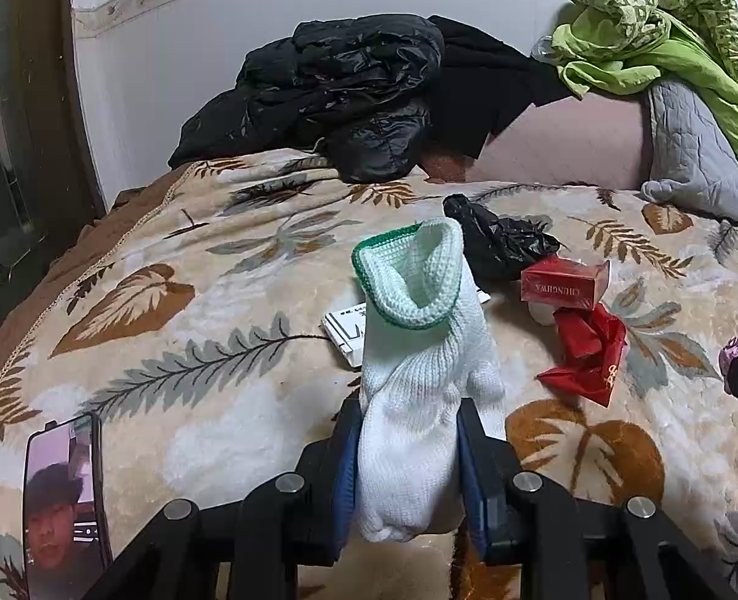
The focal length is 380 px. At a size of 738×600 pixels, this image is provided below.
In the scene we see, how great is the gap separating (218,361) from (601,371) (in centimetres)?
26.4

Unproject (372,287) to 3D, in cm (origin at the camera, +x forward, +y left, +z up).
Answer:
(10.9, -0.1, 0.4)

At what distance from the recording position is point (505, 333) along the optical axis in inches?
10.80

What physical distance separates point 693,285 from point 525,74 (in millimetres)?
506

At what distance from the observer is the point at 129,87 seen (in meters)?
0.771

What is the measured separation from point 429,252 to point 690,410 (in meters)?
0.236

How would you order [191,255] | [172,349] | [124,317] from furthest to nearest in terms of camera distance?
[191,255] > [124,317] > [172,349]

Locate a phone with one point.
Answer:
[63, 524]

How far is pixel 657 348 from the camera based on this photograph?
0.241 m

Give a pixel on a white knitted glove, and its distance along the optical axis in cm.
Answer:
(421, 394), 10.2 cm

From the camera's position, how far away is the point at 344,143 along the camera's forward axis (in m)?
0.566

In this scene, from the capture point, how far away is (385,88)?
546mm

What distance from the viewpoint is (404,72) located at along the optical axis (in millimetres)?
543

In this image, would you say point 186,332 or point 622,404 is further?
point 186,332

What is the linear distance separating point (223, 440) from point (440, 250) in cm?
17.9

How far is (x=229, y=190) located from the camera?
1.792ft

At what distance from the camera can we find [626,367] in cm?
22.8

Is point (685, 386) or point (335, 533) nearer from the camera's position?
point (335, 533)

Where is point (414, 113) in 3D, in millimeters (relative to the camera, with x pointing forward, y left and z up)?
(564, -68, 306)
